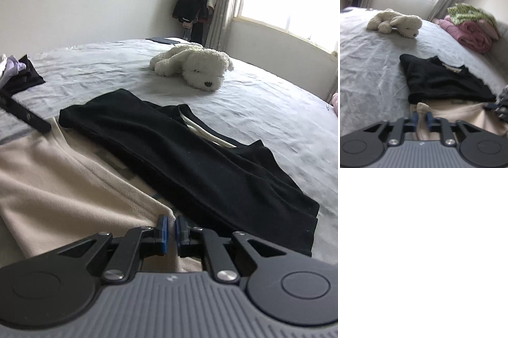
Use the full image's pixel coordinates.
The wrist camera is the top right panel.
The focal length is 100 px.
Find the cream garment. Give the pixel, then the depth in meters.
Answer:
(455, 114), 0.186 meters

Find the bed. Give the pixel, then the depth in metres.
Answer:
(358, 64), 0.191 metres

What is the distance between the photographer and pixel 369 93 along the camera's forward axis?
0.155 meters

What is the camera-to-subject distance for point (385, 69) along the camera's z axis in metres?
0.216

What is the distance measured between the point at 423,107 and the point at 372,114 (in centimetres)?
8.6

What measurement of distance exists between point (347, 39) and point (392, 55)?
207 mm

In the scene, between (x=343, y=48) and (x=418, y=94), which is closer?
(x=418, y=94)

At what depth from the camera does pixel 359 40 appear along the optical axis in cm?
26.2

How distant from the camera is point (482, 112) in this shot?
8.53 inches

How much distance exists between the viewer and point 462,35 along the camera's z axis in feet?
2.688

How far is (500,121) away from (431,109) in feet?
0.680

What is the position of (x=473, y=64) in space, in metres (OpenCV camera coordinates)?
(0.308, -0.127, 0.546)

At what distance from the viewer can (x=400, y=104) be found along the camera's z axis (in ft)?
0.555

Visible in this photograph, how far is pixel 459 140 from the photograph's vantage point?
0.071m

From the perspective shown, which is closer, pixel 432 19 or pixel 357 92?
pixel 357 92

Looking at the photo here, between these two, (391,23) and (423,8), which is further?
(423,8)

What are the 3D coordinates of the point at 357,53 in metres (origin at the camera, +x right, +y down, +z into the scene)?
(-0.184, -0.089, 0.215)

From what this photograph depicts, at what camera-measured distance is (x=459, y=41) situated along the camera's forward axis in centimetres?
85.1

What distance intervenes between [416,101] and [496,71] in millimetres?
994
